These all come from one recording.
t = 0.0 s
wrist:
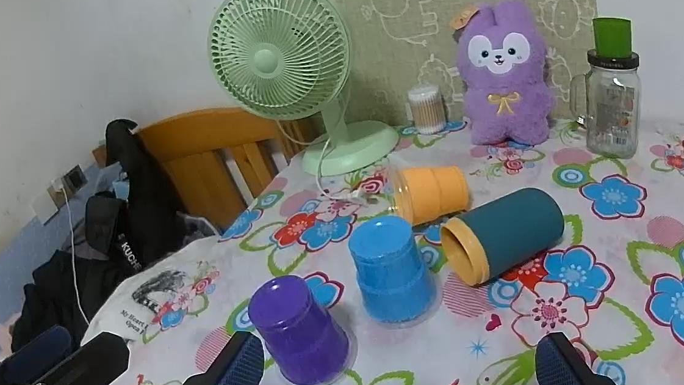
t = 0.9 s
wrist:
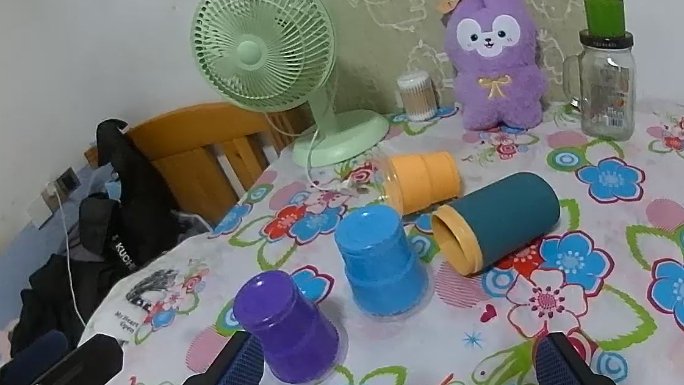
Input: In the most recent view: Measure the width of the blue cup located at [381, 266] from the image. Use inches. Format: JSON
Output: {"result_in": 2.3}
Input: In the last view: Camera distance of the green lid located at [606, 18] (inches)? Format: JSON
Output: {"result_in": 13.5}
